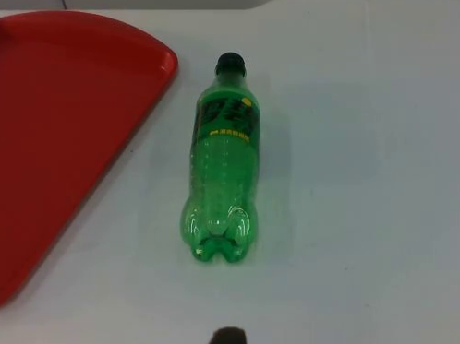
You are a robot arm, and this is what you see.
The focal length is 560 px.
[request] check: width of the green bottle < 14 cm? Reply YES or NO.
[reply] YES
